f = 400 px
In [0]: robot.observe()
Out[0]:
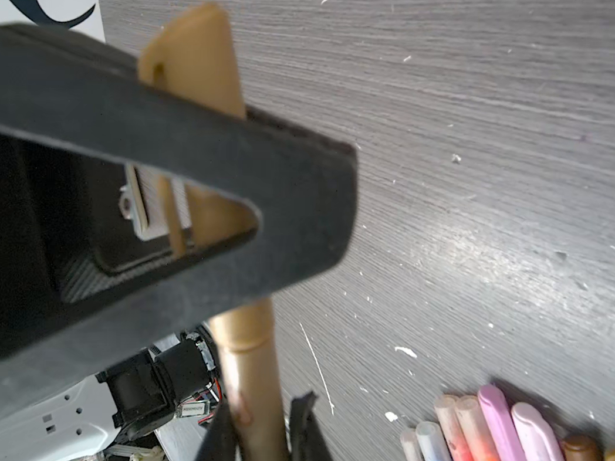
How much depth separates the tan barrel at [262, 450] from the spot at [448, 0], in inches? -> 3.7
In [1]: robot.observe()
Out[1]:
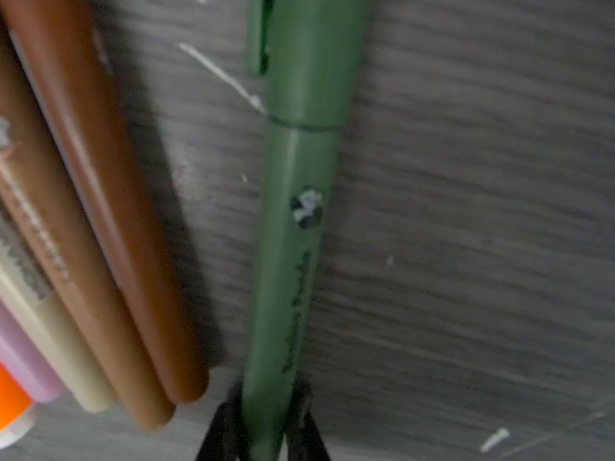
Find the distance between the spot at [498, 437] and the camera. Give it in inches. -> 4.0
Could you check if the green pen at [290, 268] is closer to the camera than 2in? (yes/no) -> No
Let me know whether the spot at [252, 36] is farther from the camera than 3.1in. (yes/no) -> No
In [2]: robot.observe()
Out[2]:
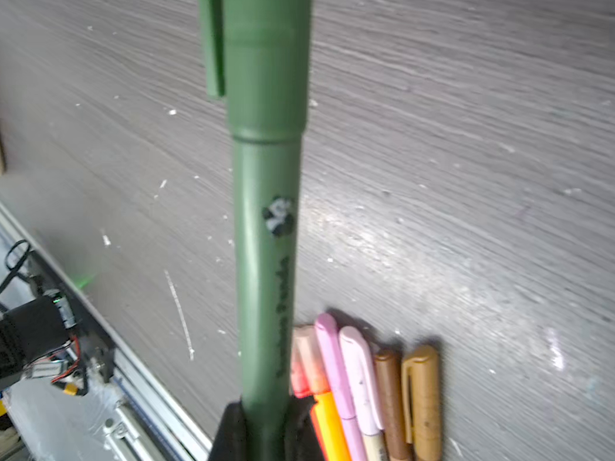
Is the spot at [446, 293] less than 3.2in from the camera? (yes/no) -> No
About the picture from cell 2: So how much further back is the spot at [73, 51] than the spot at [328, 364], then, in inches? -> 3.1
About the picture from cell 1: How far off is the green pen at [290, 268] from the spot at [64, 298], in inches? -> 1.7
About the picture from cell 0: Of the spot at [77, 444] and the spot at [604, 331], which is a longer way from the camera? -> spot at [77, 444]
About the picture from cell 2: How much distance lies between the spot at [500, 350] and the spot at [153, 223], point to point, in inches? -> 10.3
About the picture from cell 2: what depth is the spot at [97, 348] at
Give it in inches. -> 17.5
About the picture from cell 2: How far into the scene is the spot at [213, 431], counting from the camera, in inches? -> 14.3
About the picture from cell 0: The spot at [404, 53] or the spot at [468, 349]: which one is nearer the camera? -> spot at [404, 53]
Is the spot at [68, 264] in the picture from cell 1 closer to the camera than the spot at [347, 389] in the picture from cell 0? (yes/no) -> Yes
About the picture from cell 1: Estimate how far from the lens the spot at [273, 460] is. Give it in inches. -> 3.7
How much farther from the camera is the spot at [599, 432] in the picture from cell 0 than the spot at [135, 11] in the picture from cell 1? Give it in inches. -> 5.5
